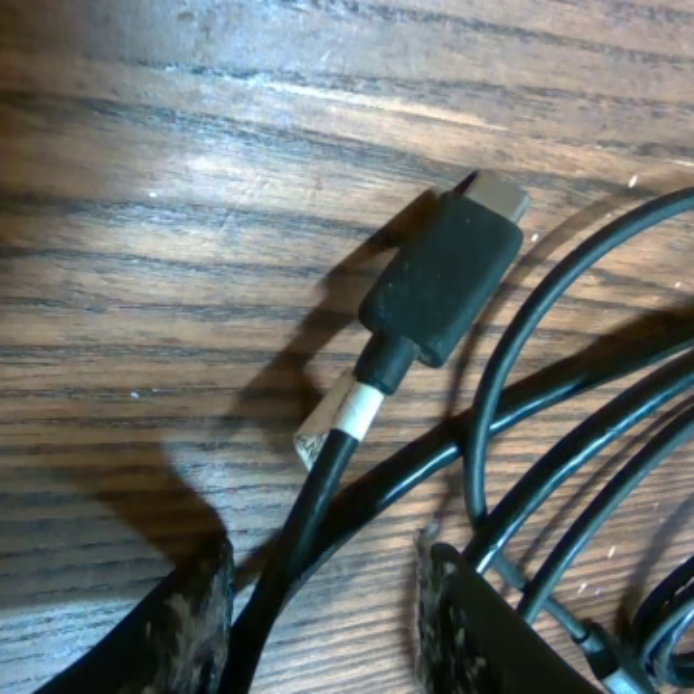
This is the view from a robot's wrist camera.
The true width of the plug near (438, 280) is 1.3 centimeters.
